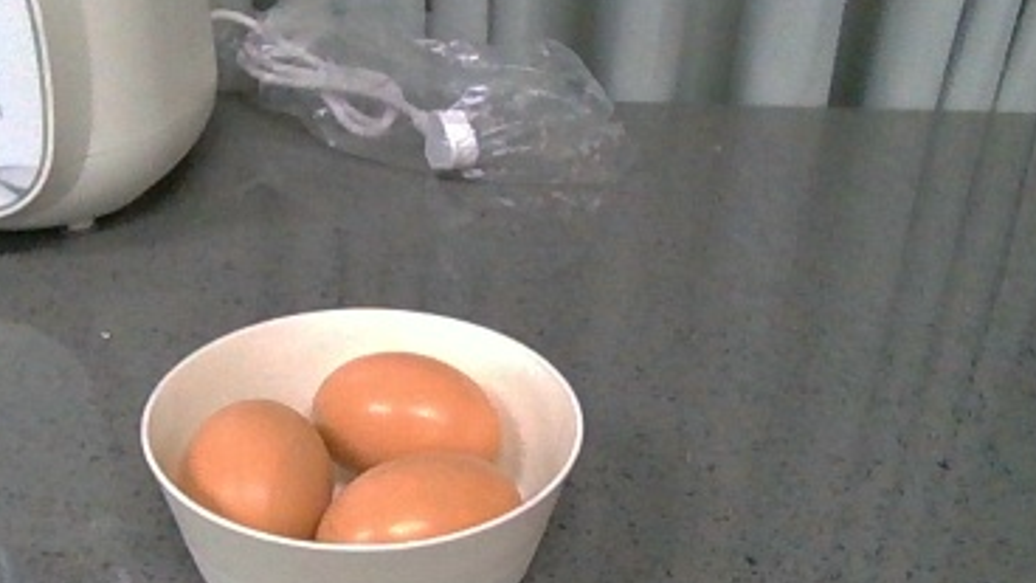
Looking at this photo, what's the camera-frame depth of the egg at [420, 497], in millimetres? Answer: 277 millimetres
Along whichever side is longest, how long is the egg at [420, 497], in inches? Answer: 1.9 inches
